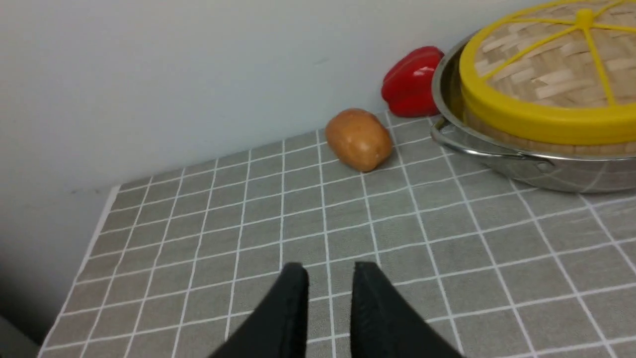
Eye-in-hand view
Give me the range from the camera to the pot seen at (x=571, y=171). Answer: ~363 millimetres
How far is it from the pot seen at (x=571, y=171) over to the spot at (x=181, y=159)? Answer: ~469 millimetres
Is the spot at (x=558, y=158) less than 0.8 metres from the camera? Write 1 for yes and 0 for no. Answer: 1
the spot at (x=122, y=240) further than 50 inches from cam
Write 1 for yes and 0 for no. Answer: 0
